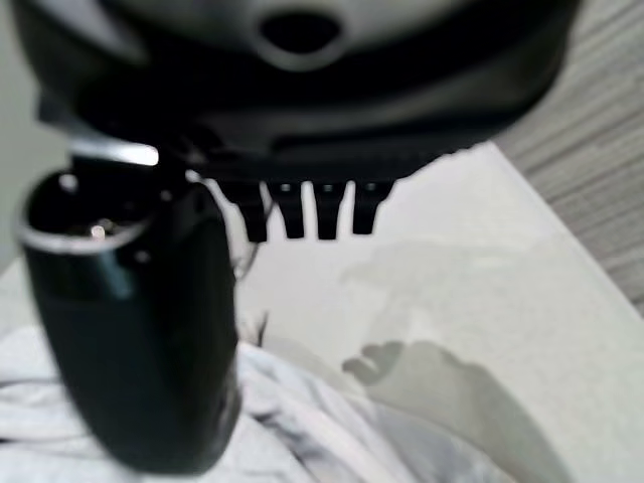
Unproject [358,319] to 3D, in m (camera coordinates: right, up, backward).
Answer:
(0.039, -0.071, -0.318)

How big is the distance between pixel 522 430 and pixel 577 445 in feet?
0.086

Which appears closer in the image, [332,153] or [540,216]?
[332,153]

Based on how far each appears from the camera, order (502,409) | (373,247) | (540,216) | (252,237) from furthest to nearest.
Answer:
(373,247), (540,216), (502,409), (252,237)

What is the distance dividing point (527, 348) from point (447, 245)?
0.112m

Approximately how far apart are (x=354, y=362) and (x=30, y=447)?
10.49 inches

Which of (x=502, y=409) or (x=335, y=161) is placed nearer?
(x=335, y=161)

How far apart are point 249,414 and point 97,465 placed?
0.376 ft

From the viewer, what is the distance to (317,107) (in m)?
0.050

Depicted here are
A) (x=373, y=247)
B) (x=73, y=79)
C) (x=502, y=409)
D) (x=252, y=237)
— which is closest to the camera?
(x=73, y=79)

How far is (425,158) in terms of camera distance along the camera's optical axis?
0.069 meters

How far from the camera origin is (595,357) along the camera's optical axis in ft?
0.588

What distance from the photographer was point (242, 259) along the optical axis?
54.5 centimetres

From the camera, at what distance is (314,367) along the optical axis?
1.074 ft

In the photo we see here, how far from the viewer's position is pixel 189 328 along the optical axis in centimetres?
7.0

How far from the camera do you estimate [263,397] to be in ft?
0.868

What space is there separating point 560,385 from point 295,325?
0.907 feet

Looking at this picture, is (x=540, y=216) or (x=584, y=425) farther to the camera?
(x=540, y=216)

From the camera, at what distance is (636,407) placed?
0.157 meters

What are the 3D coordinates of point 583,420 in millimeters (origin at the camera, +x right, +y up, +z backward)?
(145, -93, -167)

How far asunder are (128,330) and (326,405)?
0.233 metres

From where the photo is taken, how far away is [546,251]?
23.1 centimetres

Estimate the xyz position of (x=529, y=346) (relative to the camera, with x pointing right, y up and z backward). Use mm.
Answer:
(138, -63, -201)
